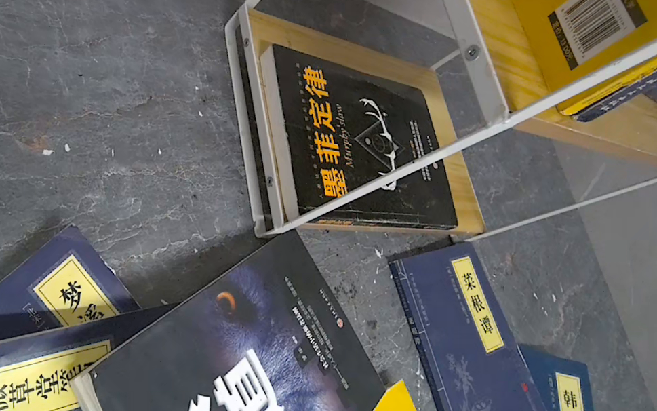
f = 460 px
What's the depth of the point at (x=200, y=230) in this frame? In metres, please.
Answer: 0.344 metres
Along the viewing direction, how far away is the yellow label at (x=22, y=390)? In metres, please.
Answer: 0.209 metres
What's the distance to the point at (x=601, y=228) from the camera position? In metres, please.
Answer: 0.884 metres
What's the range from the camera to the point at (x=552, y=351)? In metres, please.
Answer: 0.657 metres
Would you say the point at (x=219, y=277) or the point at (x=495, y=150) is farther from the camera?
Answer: the point at (x=495, y=150)
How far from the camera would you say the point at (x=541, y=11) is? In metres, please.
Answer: 0.299 metres
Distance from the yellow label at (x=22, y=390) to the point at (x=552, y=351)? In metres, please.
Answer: 0.619 metres
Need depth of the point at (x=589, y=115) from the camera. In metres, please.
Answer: 0.308 metres
